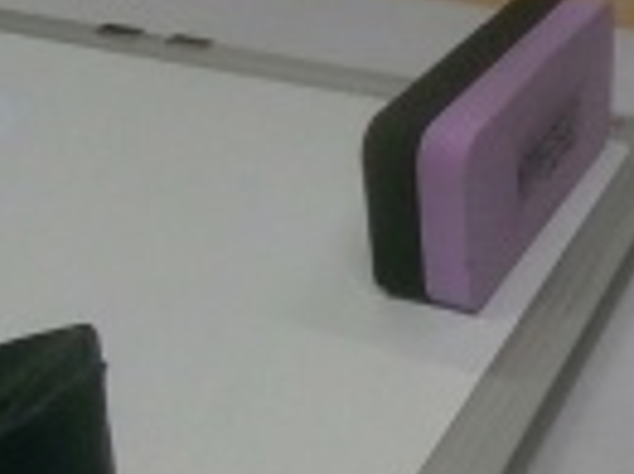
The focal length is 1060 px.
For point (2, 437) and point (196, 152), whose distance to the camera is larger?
point (196, 152)
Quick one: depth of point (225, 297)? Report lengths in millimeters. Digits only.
288
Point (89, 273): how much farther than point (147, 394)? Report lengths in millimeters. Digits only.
47
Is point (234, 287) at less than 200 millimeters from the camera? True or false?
false
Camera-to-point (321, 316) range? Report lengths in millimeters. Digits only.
277
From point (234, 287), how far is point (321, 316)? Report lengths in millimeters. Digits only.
28
